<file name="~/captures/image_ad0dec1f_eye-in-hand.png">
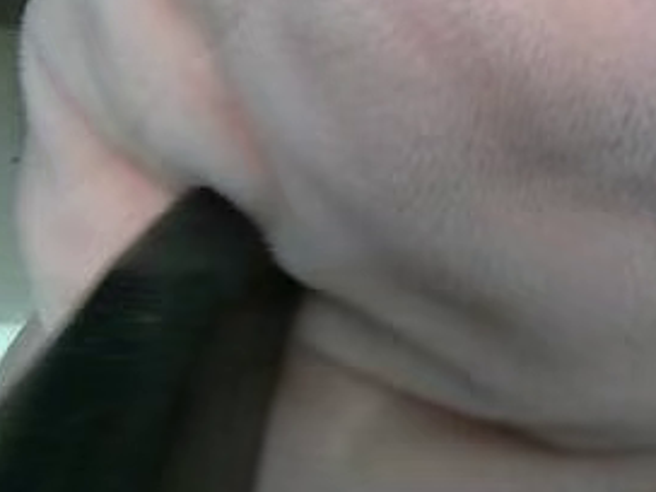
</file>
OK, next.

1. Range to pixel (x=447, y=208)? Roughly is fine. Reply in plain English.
Estimated at 7 cm.
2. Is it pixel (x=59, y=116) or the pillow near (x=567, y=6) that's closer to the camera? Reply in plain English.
That's the pillow near (x=567, y=6).
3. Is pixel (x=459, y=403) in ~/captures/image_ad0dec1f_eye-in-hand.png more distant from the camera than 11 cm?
no
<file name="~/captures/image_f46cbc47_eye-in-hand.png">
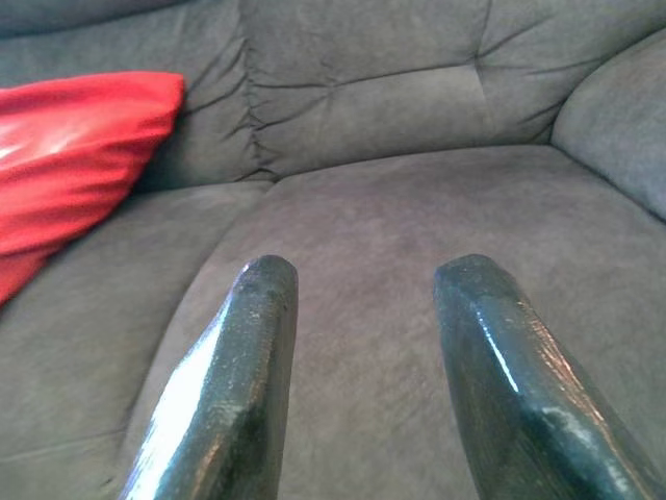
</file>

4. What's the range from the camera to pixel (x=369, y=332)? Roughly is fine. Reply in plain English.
Maybe 33 cm.
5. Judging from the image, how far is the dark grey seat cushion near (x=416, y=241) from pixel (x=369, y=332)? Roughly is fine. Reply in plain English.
approx 11 cm
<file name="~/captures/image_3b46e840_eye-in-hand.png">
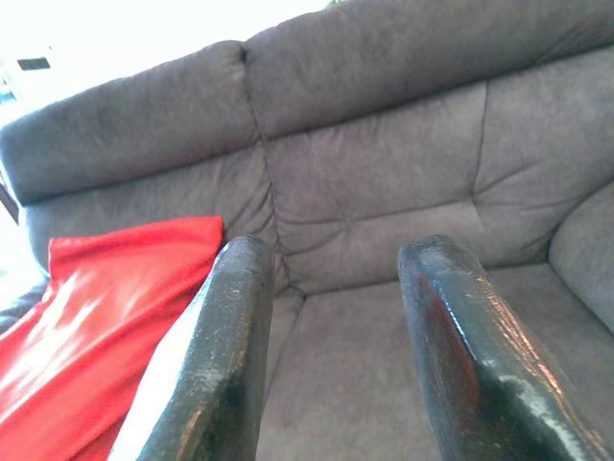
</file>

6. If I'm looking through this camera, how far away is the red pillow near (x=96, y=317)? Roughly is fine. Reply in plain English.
That's 67 cm.
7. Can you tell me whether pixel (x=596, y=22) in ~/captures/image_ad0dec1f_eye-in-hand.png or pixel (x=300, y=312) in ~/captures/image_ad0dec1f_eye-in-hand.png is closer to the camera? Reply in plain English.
Pixel (x=596, y=22) in ~/captures/image_ad0dec1f_eye-in-hand.png, it seems.
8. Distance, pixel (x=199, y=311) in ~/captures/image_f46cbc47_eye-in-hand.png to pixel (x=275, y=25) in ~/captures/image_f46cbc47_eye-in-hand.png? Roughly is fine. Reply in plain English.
Roughly 51 cm.
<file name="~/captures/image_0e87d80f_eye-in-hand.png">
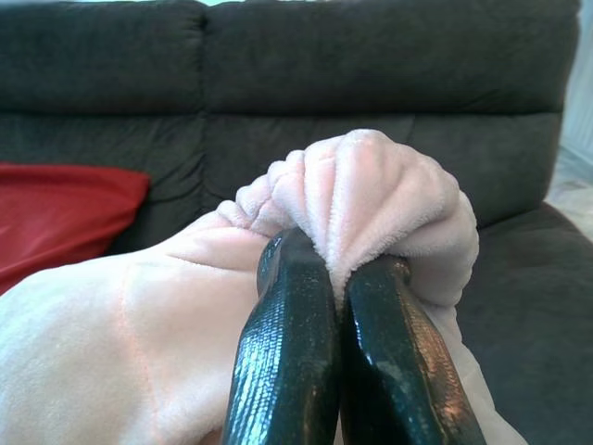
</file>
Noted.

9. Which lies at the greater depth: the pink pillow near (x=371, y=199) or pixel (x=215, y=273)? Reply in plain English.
Pixel (x=215, y=273) lies farther out.
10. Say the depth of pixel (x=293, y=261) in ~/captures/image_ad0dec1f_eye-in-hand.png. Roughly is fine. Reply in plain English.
Pixel (x=293, y=261) in ~/captures/image_ad0dec1f_eye-in-hand.png sits about 8 cm away.
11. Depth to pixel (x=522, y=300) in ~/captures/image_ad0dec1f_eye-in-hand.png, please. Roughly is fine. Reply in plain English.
I'd say 7 cm.
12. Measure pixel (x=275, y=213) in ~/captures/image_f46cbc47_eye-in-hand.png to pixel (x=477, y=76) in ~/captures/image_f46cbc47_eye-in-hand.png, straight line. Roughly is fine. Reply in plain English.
That's roughly 37 cm.
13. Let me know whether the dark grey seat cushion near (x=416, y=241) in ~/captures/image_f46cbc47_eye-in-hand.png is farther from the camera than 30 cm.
yes
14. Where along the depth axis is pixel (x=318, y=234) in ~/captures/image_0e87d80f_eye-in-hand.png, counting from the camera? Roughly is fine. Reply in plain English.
Roughly 8 cm.
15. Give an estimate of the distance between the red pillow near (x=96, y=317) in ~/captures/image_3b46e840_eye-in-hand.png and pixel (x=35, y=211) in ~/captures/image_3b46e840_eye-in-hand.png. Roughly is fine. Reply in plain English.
~43 cm
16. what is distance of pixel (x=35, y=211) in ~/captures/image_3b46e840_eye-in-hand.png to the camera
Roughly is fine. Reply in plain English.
That's 93 cm.
